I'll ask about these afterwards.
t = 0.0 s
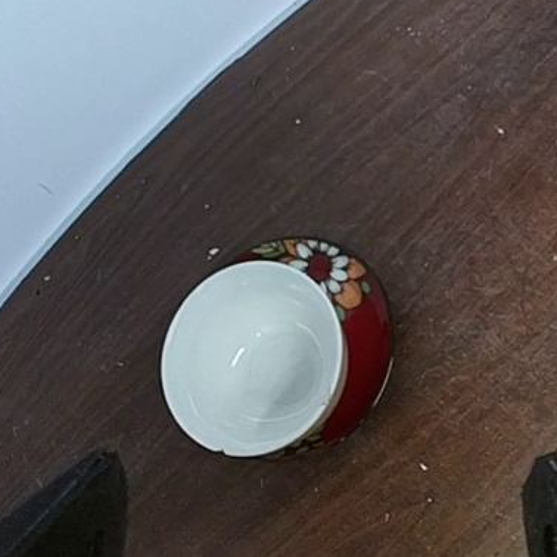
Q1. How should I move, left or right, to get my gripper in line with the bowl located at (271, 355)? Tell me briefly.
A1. For the bowl located at (271, 355), it's left.

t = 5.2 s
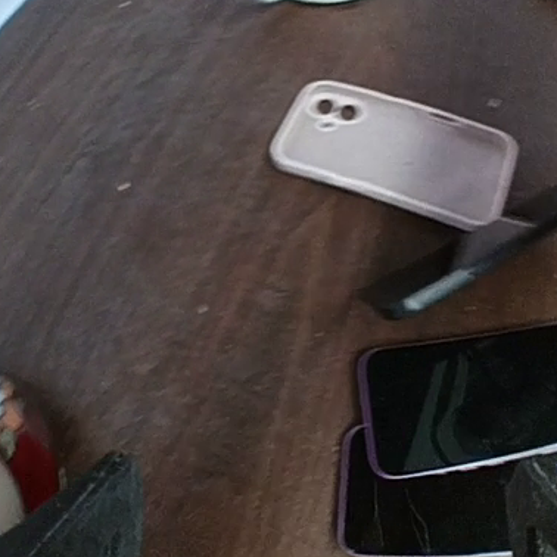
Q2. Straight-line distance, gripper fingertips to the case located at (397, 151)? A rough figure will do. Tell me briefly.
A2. Estimated at 10 inches.

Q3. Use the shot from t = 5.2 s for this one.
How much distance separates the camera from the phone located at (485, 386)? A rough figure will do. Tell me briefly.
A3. 10 inches or so.

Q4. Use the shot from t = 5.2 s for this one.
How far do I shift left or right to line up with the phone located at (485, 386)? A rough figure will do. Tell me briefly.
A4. Estimate: 3 inches right.

